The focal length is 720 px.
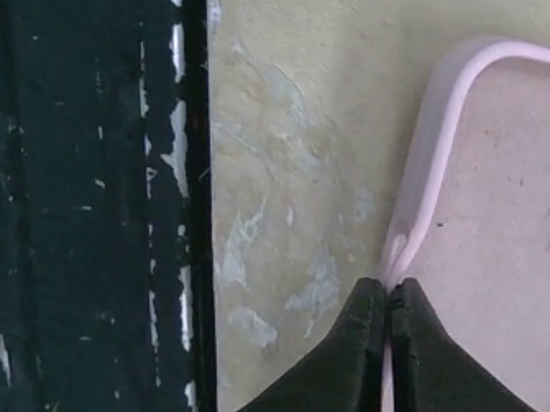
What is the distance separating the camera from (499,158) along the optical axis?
0.174 meters

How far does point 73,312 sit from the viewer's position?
0.644 feet

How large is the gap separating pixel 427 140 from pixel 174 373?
93mm

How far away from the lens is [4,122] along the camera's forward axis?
0.185 metres

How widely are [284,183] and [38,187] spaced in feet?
0.198

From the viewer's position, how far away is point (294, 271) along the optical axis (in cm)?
19.0

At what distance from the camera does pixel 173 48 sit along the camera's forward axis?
6.98 inches

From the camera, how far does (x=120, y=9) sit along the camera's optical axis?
0.176 metres

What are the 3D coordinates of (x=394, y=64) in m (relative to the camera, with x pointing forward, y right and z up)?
(0.174, 0.030, 0.035)

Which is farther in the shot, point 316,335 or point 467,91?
point 316,335

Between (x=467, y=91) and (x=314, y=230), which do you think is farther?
(x=314, y=230)

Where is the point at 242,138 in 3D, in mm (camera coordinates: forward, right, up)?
(183, -7, 17)

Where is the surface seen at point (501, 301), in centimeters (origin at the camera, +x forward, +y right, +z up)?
(18.5, 6.1, -2.6)

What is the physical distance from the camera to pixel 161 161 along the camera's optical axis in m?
0.184

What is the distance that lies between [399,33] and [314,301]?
73 millimetres

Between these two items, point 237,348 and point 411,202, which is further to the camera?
point 237,348

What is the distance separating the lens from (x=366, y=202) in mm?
184

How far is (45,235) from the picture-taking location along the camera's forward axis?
19.1 cm

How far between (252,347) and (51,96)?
0.266ft

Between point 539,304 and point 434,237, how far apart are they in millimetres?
36

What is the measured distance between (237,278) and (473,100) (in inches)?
3.02
